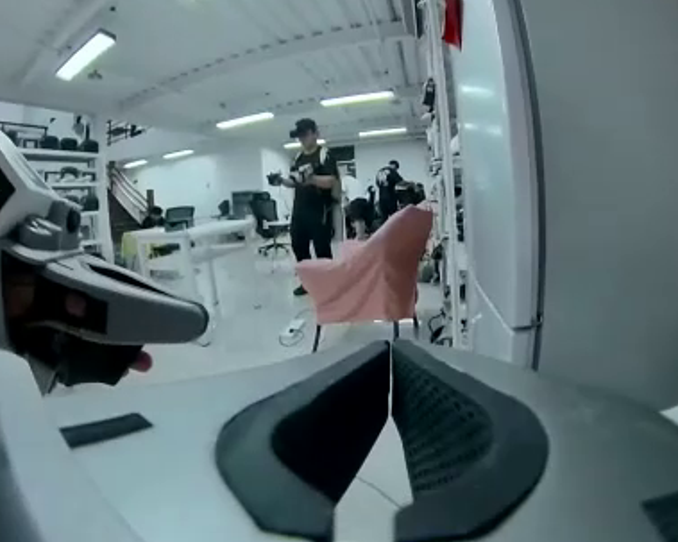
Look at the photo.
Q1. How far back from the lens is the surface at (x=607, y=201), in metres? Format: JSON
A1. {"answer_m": 0.305}

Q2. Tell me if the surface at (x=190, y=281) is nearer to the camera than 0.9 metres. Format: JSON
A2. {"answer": false}

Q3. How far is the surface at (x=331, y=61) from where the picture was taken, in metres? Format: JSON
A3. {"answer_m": 2.943}

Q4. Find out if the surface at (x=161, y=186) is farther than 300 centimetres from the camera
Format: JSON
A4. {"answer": true}

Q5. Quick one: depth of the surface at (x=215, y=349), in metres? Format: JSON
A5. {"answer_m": 1.874}

